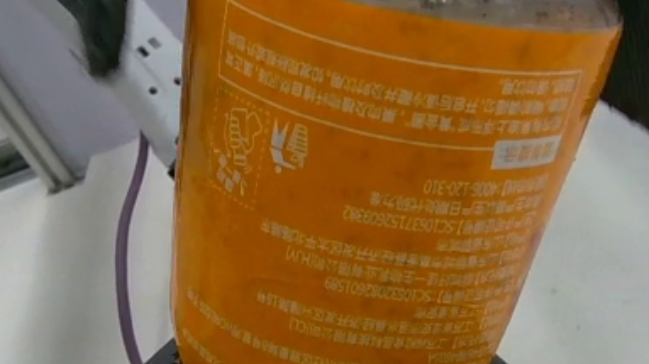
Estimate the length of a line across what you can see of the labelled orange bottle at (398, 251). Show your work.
Actual size ~ 5.2 cm
Opposite edges: (176, 206), (523, 277)
Size in the image = sqrt((523 - 176)**2 + (277 - 206)**2) = 354 px
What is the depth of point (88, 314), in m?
0.596
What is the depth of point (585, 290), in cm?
45.1
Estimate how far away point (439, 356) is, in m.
0.093
